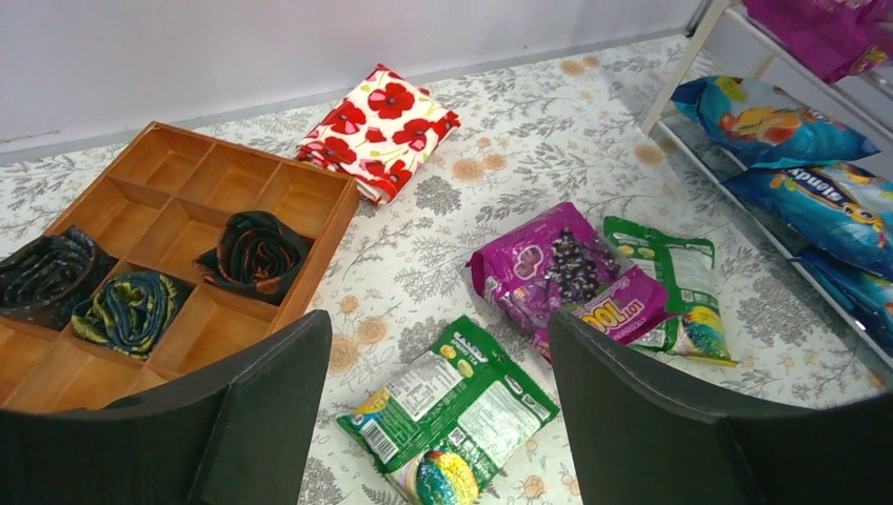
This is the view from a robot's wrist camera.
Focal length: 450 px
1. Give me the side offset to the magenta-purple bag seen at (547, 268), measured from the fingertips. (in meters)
0.101 m to the right
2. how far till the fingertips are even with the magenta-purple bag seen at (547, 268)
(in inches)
8.0 in
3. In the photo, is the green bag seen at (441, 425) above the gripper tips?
no
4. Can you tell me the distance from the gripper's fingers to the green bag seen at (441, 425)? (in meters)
0.277 m
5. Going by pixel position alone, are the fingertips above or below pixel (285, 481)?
above
